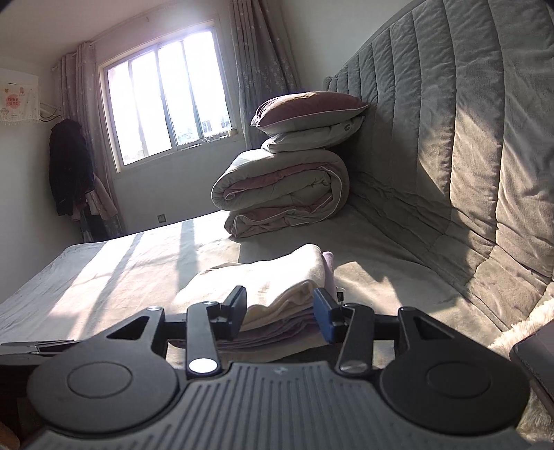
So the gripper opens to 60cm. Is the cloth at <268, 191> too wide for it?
No
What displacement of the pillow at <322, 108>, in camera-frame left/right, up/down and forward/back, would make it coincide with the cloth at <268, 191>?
19.1cm to the left / 29.0cm down / 9.7cm forward
